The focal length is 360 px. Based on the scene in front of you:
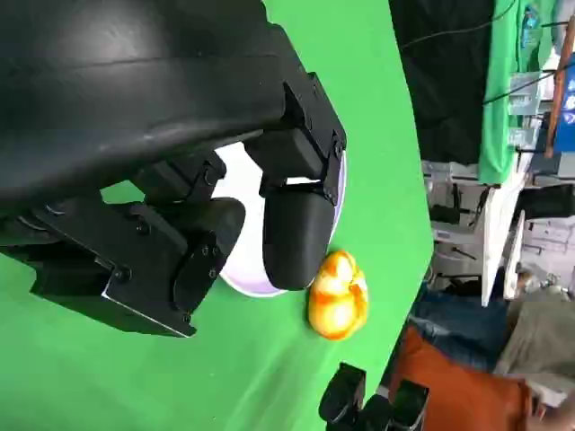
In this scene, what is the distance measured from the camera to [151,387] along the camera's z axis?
26.1 centimetres

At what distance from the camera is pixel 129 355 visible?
0.798ft

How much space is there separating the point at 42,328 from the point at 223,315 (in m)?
0.14

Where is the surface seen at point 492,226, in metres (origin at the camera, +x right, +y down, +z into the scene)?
(0.688, 0.034, 1.206)

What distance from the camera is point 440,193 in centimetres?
359.6

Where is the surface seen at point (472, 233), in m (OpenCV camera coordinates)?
(0.727, 0.069, 1.425)

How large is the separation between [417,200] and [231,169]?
1.615ft

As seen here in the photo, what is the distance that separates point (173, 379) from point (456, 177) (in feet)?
3.47

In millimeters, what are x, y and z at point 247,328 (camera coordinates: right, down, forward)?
(-43, 107, 339)

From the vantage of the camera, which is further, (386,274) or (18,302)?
(386,274)

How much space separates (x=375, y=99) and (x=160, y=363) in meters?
0.41

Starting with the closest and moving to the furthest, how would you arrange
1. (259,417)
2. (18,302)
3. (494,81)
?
(18,302)
(259,417)
(494,81)

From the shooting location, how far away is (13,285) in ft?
0.60

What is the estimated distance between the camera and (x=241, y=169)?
0.30m

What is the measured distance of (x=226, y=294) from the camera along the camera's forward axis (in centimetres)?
31.2

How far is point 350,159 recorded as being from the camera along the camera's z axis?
45.4 cm

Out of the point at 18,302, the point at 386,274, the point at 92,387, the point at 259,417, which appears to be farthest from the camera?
the point at 386,274

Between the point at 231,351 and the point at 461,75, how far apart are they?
2.790 ft

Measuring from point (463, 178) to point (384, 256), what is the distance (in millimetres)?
658

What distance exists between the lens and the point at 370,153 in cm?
49.7

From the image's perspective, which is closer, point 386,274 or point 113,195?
point 113,195

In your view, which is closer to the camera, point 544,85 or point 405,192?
point 405,192

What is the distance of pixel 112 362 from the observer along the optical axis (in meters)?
0.23
